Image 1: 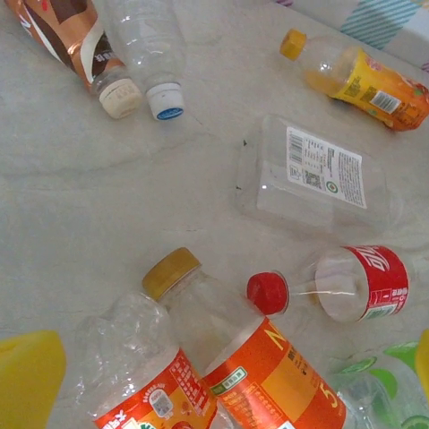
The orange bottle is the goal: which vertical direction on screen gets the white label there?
up

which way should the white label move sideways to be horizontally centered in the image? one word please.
left

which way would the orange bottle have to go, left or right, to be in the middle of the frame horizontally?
left

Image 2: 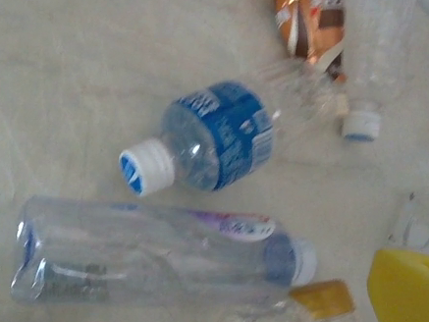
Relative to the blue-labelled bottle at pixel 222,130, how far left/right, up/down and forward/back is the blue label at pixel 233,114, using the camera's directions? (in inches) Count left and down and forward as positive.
(-0.3, -0.4, +0.3)

